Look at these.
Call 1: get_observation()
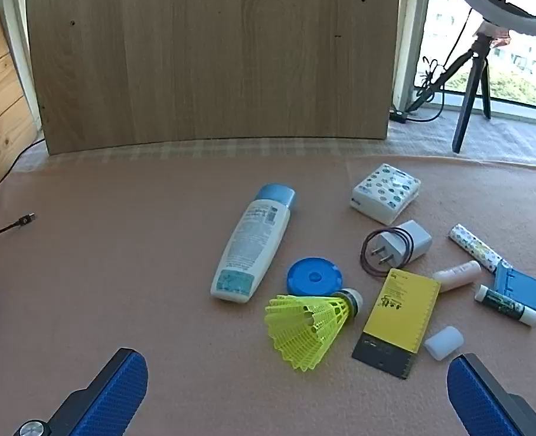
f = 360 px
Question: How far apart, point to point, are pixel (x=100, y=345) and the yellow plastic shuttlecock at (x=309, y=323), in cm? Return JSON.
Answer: {"estimate_cm": 18.5}

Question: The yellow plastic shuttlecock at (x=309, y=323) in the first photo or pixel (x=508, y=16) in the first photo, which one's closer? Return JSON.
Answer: {"estimate": "yellow plastic shuttlecock at (x=309, y=323) in the first photo"}

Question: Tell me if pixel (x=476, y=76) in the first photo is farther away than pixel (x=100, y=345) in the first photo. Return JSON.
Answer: {"estimate": true}

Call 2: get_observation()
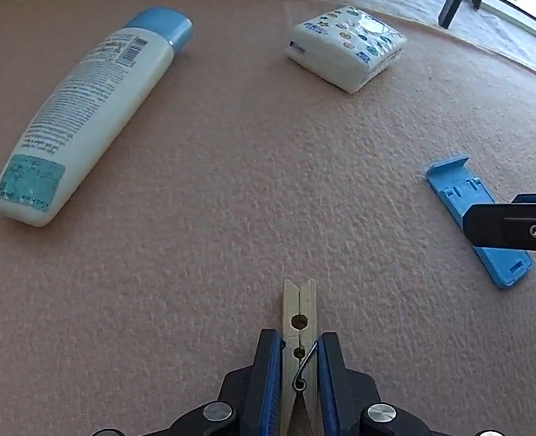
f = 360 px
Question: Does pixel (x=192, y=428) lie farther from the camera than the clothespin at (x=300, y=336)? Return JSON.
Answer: {"estimate": false}

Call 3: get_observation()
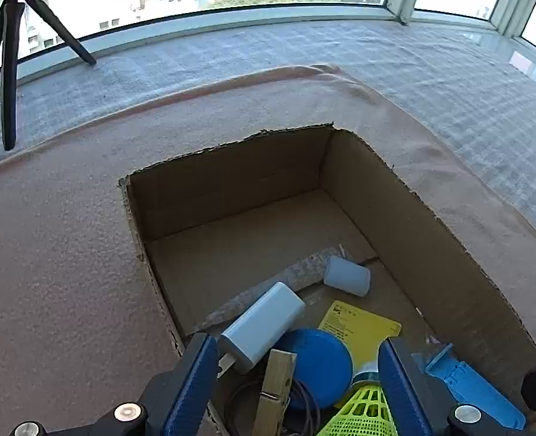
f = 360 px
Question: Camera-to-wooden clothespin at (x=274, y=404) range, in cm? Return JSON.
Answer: {"estimate_cm": 16.8}

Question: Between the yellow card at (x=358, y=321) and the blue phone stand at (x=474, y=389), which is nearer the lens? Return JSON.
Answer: {"estimate": "blue phone stand"}

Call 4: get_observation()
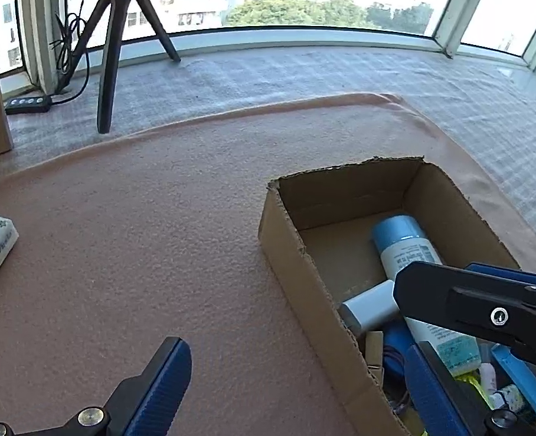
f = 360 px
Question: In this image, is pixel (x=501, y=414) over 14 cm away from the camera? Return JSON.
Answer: {"estimate": false}

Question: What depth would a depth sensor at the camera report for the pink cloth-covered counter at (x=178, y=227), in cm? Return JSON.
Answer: {"estimate_cm": 29.7}

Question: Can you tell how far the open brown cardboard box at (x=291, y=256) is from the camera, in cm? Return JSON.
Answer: {"estimate_cm": 23.6}

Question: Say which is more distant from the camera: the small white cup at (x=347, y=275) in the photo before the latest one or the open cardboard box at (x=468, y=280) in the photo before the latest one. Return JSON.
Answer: {"estimate": "small white cup"}

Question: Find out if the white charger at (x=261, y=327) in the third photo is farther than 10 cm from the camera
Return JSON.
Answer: {"estimate": true}

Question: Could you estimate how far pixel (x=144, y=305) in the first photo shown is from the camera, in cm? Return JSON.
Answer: {"estimate_cm": 31.6}

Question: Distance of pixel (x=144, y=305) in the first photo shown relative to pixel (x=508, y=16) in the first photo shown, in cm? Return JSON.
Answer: {"estimate_cm": 59.9}

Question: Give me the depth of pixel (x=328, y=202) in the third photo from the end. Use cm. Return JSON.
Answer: {"estimate_cm": 16.5}

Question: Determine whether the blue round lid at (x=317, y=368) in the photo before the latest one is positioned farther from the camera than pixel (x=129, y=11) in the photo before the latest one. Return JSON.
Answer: {"estimate": false}

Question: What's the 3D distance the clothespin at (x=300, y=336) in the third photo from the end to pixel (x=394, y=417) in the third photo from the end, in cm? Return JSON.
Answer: {"estimate_cm": 5.4}

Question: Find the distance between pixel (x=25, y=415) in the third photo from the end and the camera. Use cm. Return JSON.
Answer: {"estimate_cm": 9.4}

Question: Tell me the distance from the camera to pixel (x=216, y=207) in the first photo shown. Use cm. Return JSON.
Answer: {"estimate_cm": 41.4}

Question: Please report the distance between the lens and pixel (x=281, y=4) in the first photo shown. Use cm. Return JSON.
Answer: {"estimate_cm": 42.2}

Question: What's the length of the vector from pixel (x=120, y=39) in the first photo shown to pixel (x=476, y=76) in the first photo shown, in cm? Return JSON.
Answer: {"estimate_cm": 52.9}

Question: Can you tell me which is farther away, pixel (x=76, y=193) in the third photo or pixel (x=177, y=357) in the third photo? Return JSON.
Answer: {"estimate": "pixel (x=76, y=193) in the third photo"}

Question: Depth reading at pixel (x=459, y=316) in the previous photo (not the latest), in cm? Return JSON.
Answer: {"estimate_cm": 20.8}

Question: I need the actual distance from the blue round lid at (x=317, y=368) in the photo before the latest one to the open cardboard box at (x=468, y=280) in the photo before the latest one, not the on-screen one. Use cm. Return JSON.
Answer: {"estimate_cm": 10.9}

